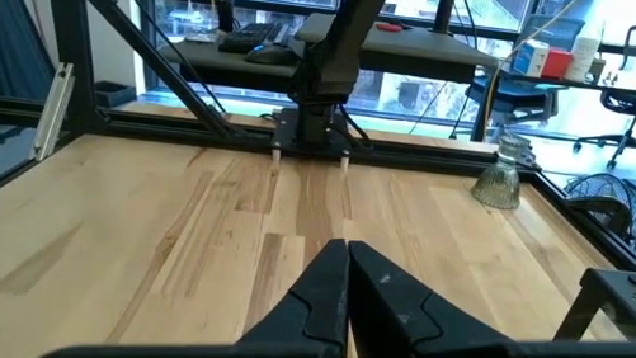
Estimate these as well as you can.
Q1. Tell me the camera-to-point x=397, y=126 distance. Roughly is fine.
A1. about 342 cm

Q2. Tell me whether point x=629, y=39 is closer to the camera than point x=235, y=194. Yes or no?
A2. no

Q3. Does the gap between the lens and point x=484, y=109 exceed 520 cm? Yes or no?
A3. no

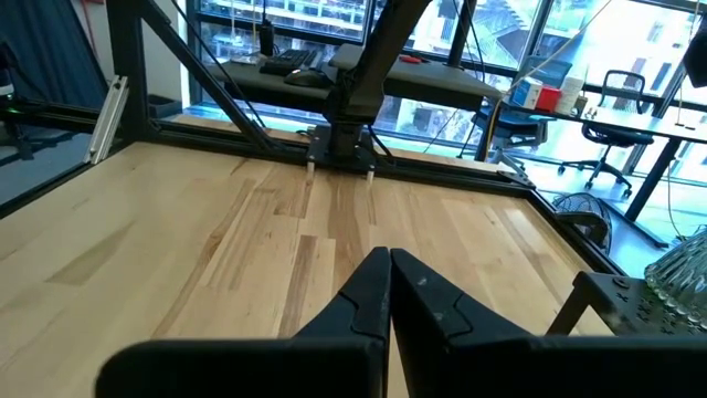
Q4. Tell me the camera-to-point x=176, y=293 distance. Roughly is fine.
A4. about 33 cm

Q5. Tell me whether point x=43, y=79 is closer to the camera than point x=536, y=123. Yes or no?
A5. yes

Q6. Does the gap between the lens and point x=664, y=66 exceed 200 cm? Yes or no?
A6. yes

